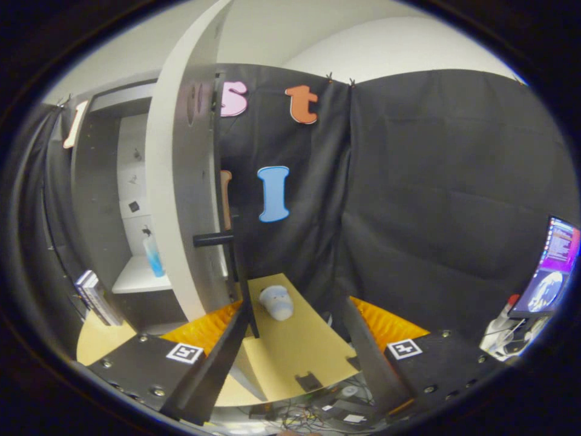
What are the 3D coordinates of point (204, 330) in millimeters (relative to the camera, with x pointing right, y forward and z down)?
(-52, 92, 76)

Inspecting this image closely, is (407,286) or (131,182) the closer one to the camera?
(131,182)

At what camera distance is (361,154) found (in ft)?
2.874

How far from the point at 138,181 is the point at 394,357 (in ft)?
2.599

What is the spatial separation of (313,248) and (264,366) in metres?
0.724

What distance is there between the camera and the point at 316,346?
1.724 ft

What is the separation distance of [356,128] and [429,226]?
2.120 ft

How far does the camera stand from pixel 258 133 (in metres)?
0.771

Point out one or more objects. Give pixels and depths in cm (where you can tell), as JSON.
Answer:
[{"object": "table", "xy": [298, 357], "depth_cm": 47.6}, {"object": "cabinet door", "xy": [180, 181]}, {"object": "blue bottle", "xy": [153, 254], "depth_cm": 42.9}]

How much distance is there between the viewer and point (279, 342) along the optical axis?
543 millimetres

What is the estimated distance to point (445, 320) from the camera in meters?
0.505

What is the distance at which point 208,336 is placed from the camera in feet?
0.283

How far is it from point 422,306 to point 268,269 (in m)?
0.778

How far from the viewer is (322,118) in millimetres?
856

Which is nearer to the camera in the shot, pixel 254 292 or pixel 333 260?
pixel 254 292

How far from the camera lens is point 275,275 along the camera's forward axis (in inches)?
38.31

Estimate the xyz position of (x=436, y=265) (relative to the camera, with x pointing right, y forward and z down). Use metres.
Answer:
(0.555, 0.584, 0.201)

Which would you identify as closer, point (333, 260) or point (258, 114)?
point (258, 114)
